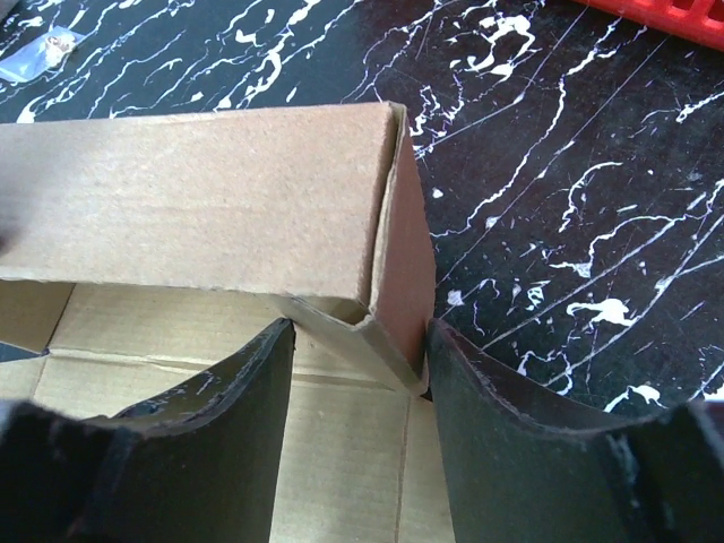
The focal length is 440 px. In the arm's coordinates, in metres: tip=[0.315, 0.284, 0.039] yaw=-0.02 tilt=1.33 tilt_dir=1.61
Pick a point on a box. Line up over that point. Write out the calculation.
Box: pixel (160, 236)
Where the gripper would land: (361, 334)
Offset right in the picture: about -0.030 m
Offset up in the picture: about 0.003 m
Picture right, in the arm's axes = (cos(yaw), sin(yaw)) = (cos(-0.02), sin(-0.02)) = (1.000, -0.020)
Picture up, in the arm's axes = (-sin(yaw), cos(yaw)) = (0.020, 1.000)
Move = offset right * picture right + offset up * picture up = -0.030 * (1.000, -0.020) + 0.003 * (0.020, 1.000) = (-0.030, 0.004) m
Target = tip + move = (0.315, 0.284) + (-0.030, 0.004) = (0.285, 0.288) m
Distance to move = sqrt((-0.030)^2 + 0.004^2) = 0.030 m
Lined up already (within 0.02 m)? 0.030 >= 0.02, so no
